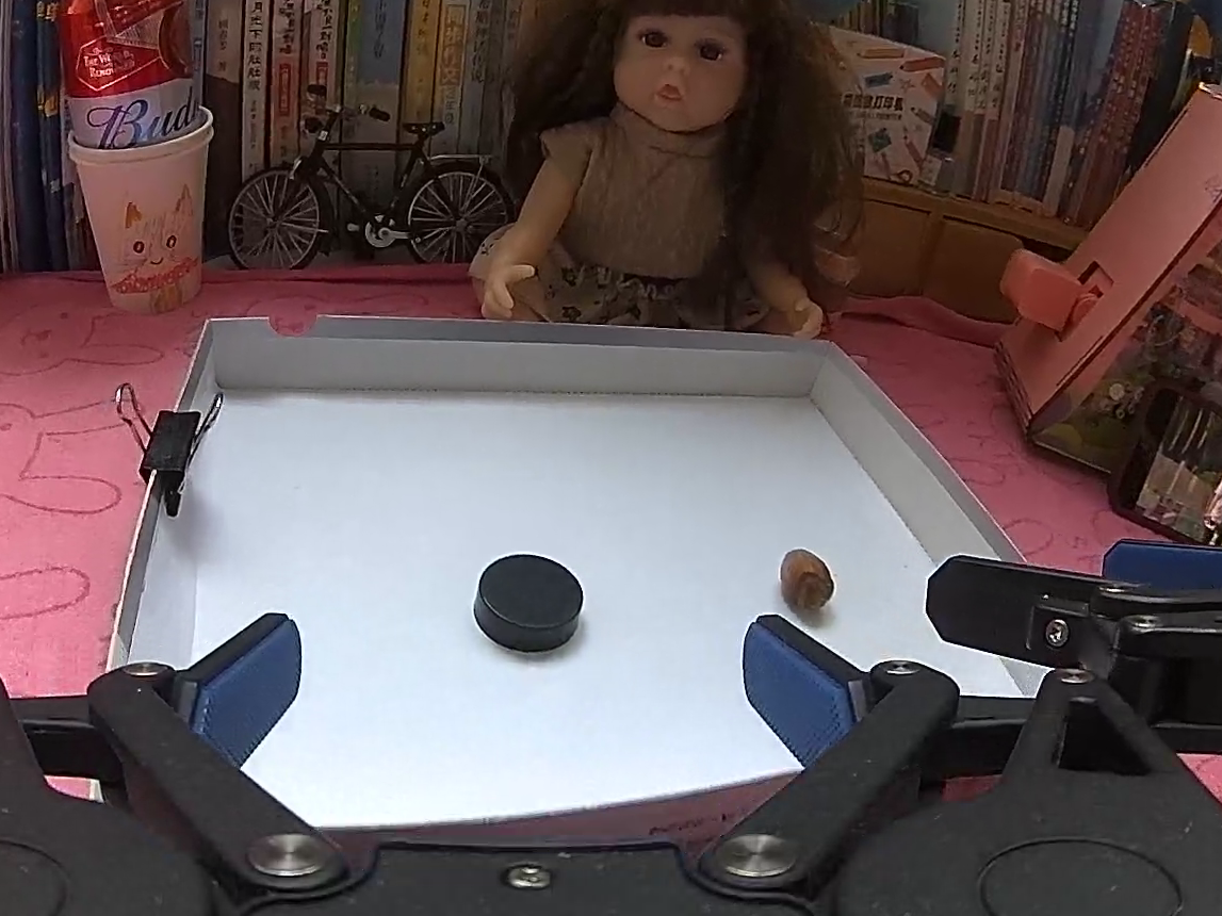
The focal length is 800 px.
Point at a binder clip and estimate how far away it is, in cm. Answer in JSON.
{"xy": [168, 441], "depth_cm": 24.6}
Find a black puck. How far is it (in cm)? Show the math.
Location: (530, 600)
Edge pixels: (477, 592), (579, 615)
Apparent span = sqrt((579 - 477)**2 + (615 - 592)**2) = 105 px
Real span ~ 3.3 cm
Distance from the camera = focal length * real span / apparent span = 800 * 3.3 / 105 = 25.1 cm
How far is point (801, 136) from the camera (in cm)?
36.5
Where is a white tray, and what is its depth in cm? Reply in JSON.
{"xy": [370, 460], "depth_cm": 30.8}
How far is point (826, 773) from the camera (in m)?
0.072
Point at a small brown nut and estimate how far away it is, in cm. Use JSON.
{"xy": [808, 586], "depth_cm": 26.7}
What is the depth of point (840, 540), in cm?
30.8
